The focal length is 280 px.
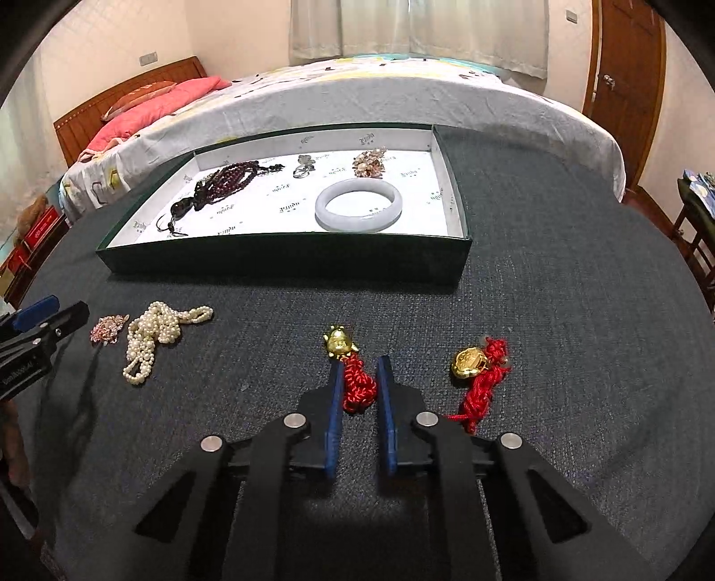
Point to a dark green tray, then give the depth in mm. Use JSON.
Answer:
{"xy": [286, 257], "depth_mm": 155}

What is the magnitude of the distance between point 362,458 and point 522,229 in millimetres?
203

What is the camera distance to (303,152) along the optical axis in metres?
0.30

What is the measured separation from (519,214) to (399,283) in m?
0.14

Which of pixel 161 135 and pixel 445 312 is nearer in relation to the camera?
pixel 445 312

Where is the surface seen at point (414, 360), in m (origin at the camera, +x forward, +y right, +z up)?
(0.131, 0.026, -0.030)

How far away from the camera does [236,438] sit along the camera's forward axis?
0.11 m

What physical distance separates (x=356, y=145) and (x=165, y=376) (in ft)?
0.97

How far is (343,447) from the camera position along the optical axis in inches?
4.21

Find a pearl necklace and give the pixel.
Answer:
(157, 335)

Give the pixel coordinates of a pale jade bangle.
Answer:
(359, 204)

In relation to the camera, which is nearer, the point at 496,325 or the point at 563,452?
the point at 563,452

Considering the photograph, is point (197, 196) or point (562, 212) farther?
point (197, 196)

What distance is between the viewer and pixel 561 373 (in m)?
0.12

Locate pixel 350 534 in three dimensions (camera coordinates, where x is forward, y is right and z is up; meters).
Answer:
(0.082, -0.005, -0.096)

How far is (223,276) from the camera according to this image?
17.7 centimetres

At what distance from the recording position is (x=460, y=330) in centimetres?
13.9

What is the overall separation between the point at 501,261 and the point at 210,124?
2.100 ft

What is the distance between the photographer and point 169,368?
134 mm

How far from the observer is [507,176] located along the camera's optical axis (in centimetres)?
25.8
